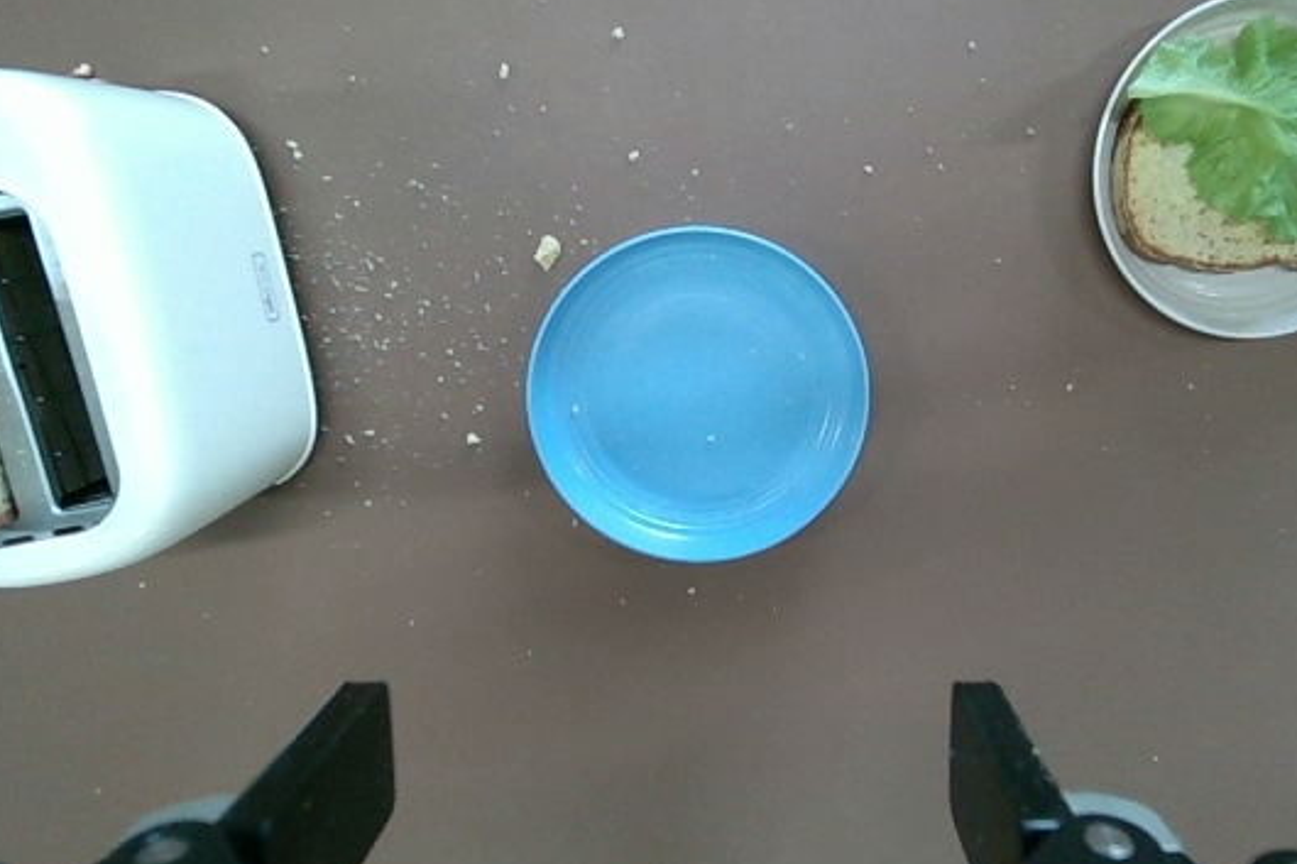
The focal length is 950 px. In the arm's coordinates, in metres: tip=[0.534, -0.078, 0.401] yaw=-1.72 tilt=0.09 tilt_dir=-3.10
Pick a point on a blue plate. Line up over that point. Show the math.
Blue plate: pixel (696, 387)
Where the gripper would land: (705, 329)
Error right in the image ≈ -0.007 m
Error up in the image ≈ -0.035 m
Image right, in the arm's axes = (cos(yaw), sin(yaw)) = (cos(-1.72), sin(-1.72)) = (-0.149, -0.989)
Image up, in the arm's axes = (-sin(yaw), cos(yaw)) = (0.989, -0.149)
Move = error right · image right + error up · image up = -0.007 · (-0.149, -0.989) + (-0.035) · (0.989, -0.149) = (-0.034, 0.012) m
New position = tip + move = (0.534, -0.078) + (-0.034, 0.012) = (0.500, -0.066) m
Distance to move = √((-0.034)² + 0.012²) = 0.036 m
Lined up to begin with (within 0.02 m)? 0.036 ≥ 0.02, so no
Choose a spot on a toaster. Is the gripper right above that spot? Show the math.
Toaster: pixel (116, 265)
Where the gripper would land: (705, 329)
Error right in the image ≈ -0.245 m
Error up in the image ≈ 0.057 m
Image right, in the arm's axes = (cos(yaw), sin(yaw)) = (cos(-1.72), sin(-1.72)) = (-0.149, -0.989)
Image up, in the arm's axes = (-sin(yaw), cos(yaw)) = (0.989, -0.149)
Move = error right · image right + error up · image up = -0.245 · (-0.149, -0.989) + 0.057 · (0.989, -0.149) = (0.093, 0.234) m
New position = tip + move = (0.534, -0.078) + (0.093, 0.234) = (0.627, 0.156) m
Distance to move = √(0.093² + 0.234²) = 0.252 m
Lined up (within 0.02 m)? 0.252 ≥ 0.02, so no
